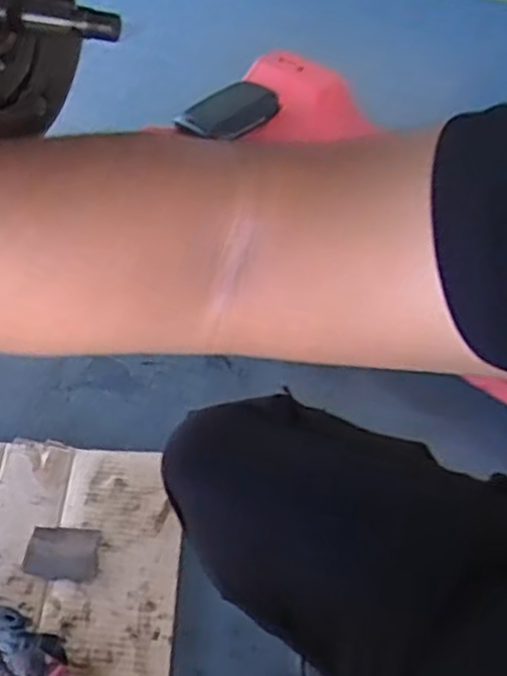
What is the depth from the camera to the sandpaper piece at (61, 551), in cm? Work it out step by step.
Opposite edges: (23, 556), (98, 556)
Physical size across the view ≈ 10.0 cm
Size in the image = 98 − 23 = 75 px
Focal length ≈ 710 px
Depth = focal length × physical size ÷ size in the image = 710 × 10.0 ÷ 75 = 94.7 cm
